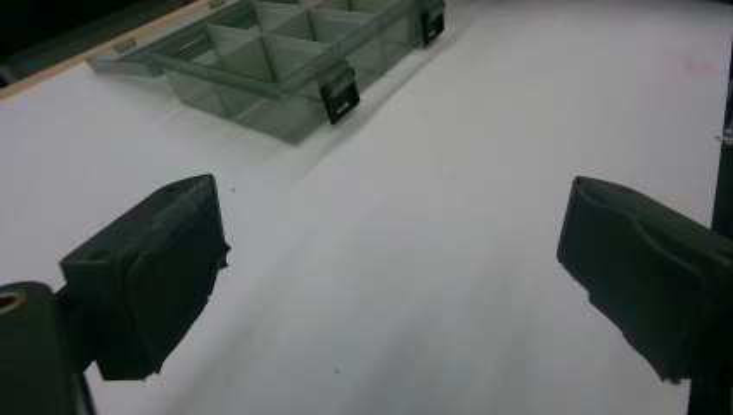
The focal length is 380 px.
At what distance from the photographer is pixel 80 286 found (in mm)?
60

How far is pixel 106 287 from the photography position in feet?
0.20

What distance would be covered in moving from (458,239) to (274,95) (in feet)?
0.40

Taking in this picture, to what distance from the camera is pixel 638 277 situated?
7.1cm

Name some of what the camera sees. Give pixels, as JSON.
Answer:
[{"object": "box", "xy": [277, 73]}]

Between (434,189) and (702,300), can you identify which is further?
(434,189)

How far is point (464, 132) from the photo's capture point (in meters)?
0.22

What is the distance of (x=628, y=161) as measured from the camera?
0.602 ft

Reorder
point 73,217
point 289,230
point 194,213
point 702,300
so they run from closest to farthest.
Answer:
point 702,300 < point 194,213 < point 289,230 < point 73,217

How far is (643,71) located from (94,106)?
40.6 centimetres

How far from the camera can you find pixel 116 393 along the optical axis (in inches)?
5.29

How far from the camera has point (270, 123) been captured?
9.01 inches

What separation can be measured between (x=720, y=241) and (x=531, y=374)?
0.08 meters

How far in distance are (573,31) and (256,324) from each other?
30.8 centimetres

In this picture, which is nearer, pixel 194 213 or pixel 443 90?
pixel 194 213

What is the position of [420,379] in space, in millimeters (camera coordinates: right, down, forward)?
(19, 58, 125)

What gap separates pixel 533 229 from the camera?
0.16 meters

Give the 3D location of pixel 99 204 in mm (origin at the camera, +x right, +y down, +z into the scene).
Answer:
(-152, -1, 213)
